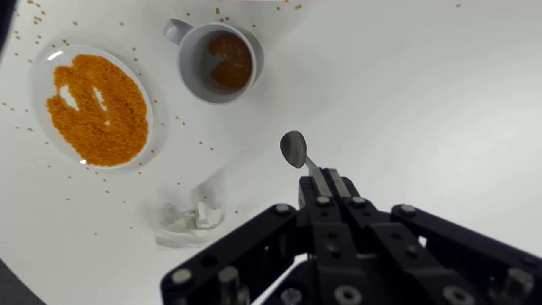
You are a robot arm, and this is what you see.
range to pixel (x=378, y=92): 0.408 m
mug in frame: yes
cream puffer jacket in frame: no
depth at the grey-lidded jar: not in this picture
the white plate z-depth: 0.445 m
